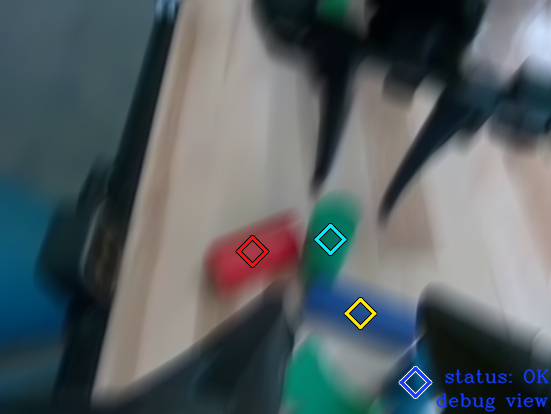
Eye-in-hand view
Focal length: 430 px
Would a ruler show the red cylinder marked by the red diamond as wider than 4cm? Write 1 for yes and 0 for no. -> 0
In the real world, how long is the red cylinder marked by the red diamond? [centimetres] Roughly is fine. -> 6
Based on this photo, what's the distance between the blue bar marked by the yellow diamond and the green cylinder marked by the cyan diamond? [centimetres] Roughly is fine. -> 6
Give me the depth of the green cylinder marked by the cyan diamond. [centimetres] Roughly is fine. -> 25
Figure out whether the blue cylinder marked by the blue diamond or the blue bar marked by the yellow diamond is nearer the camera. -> blue cylinder
